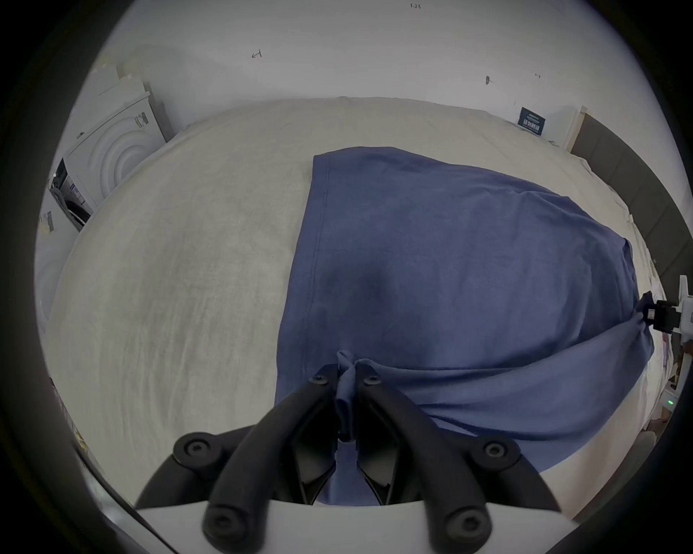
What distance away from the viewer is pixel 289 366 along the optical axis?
0.120 m

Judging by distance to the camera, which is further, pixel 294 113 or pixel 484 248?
pixel 294 113

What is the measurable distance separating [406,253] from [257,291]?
122 mm

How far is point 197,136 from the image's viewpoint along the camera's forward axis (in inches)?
17.62

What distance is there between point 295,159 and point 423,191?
0.586 ft

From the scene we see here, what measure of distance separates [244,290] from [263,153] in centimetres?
25.3

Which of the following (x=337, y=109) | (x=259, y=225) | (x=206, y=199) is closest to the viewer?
(x=259, y=225)

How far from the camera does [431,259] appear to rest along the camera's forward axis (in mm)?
155

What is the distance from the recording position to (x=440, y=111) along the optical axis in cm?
45.0

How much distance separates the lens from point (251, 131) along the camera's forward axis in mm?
362

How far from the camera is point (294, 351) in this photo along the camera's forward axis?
0.408ft

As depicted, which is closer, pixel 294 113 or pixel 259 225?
pixel 259 225

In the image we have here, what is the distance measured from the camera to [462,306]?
13.6cm

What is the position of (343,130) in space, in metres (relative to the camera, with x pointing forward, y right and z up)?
(0.310, -0.008, 0.268)

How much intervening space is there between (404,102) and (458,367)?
0.749 metres

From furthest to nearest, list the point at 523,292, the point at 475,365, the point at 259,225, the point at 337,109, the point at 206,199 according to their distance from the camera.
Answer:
1. the point at 337,109
2. the point at 206,199
3. the point at 259,225
4. the point at 523,292
5. the point at 475,365

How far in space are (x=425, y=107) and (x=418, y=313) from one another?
0.687m

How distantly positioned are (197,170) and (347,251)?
0.351m

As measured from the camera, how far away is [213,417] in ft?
0.330

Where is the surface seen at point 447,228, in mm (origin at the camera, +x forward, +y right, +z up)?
(169, 91, 45)

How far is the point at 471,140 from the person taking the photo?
12.22 inches

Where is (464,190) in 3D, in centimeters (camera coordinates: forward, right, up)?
(20.0, 13.6, 10.1)

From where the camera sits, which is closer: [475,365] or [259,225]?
[475,365]
